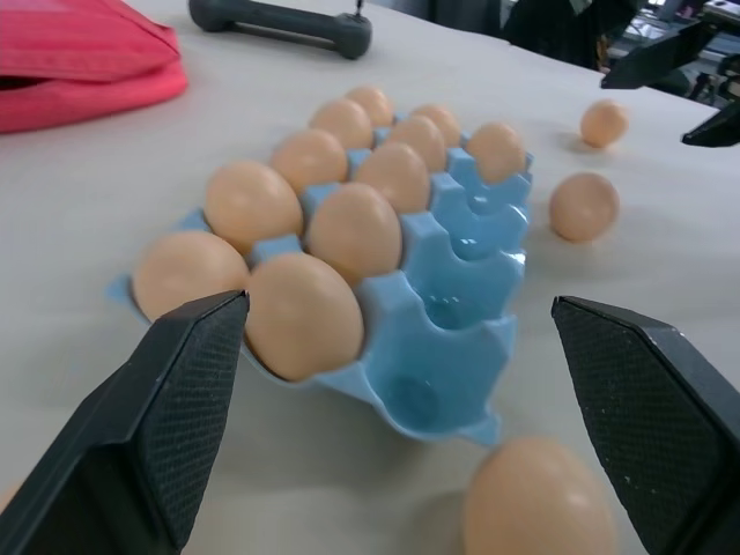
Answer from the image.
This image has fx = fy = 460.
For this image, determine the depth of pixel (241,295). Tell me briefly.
10.1 centimetres or so.
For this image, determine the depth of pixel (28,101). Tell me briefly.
29.3 centimetres or so.
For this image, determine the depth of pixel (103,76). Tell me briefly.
32.5 centimetres or so.
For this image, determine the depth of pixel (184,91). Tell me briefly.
40.4 centimetres or so.
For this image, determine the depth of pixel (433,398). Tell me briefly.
16.0 centimetres or so.
